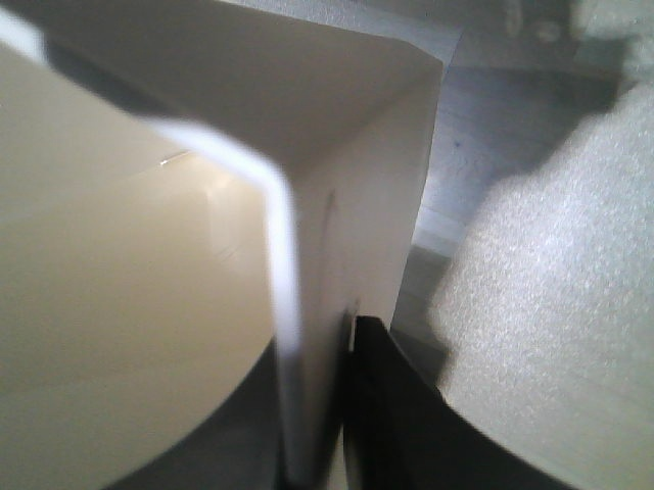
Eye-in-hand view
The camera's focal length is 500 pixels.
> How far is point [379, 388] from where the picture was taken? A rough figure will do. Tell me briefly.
The distance between the lens and point [379, 388] is 0.09 meters.
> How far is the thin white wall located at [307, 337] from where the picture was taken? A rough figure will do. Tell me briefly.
The distance between the lens and the thin white wall located at [307, 337] is 0.08 meters.
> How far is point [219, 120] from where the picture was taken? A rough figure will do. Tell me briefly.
The distance between the lens and point [219, 120] is 0.07 meters.
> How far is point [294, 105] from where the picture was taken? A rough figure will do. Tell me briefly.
The distance between the lens and point [294, 105] is 0.08 meters.
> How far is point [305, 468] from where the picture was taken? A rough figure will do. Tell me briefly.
The distance between the lens and point [305, 468] is 0.08 meters.
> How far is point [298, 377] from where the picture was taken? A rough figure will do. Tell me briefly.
The distance between the lens and point [298, 377] is 0.09 meters.
